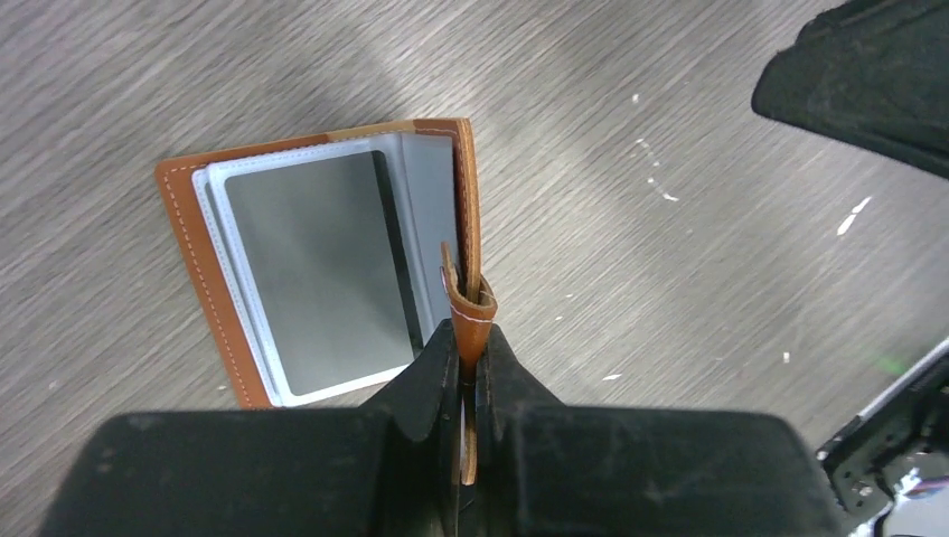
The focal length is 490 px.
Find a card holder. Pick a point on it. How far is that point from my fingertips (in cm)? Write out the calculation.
Where the fingertips would meet: pixel (464, 329), depth ≈ 14.9 cm
Card holder: pixel (228, 215), depth ≈ 16.9 cm
Ahead = object depth − fingertip depth = 16.9 − 14.9 = 2.0 cm
Right of the fingertips ≈ -8.3 cm
Down from the fingertips ≈ -3.7 cm
Distance = √(ahead² + right² + down²) = √(2.0² + (-8.3)² + (-3.7)²) = 9.3 cm
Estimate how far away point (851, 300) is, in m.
0.296
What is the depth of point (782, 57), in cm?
10.5
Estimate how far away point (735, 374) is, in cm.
28.3
